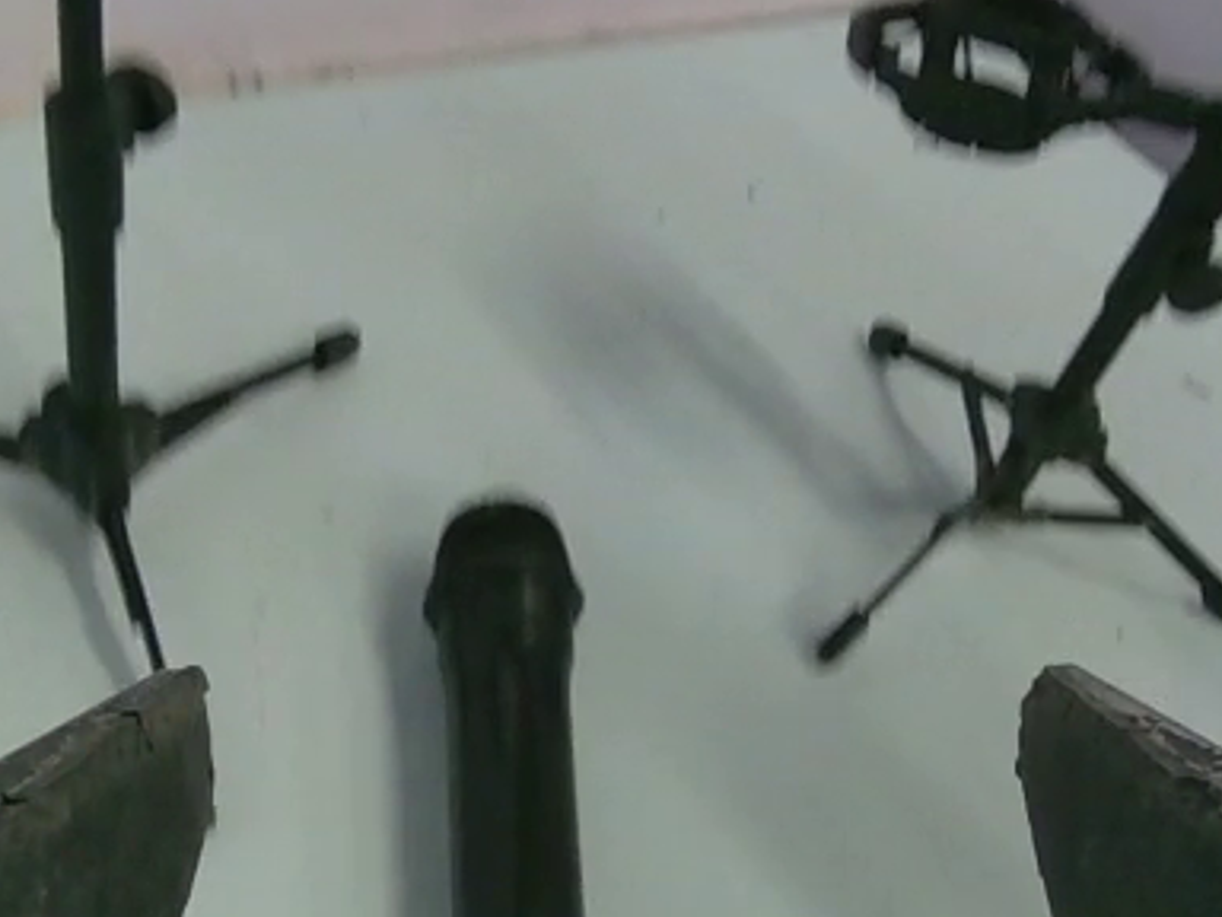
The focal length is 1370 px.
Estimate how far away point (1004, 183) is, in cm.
76.0
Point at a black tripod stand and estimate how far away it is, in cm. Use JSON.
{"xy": [100, 431], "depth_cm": 41.5}
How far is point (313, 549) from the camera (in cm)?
46.3
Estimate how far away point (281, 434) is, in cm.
49.4
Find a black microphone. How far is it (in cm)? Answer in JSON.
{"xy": [504, 603], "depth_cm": 41.4}
